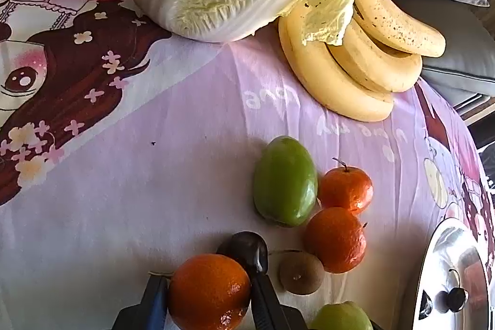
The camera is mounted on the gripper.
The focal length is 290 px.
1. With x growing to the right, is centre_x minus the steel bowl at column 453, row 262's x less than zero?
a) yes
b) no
a
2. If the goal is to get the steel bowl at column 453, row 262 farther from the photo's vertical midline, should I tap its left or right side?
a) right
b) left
b
